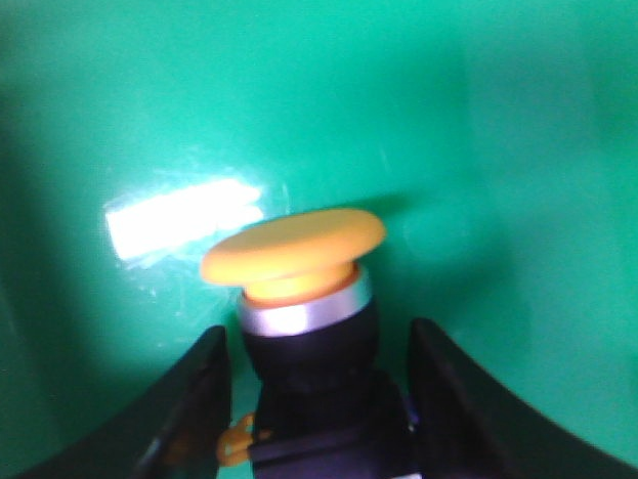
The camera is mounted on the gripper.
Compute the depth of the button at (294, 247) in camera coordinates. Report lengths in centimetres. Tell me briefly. The camera is separated from the button at (294, 247) by 9.3 centimetres.
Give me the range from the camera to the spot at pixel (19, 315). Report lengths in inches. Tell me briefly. The distance between the lens and the spot at pixel (19, 315) is 4.9 inches.
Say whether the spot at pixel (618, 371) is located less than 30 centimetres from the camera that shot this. yes
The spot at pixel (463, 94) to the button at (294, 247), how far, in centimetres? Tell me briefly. From the spot at pixel (463, 94) to the button at (294, 247) it is 6.1 centimetres.
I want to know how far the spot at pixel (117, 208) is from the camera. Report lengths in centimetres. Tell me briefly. In camera coordinates, the spot at pixel (117, 208) has a depth of 12.4 centimetres.
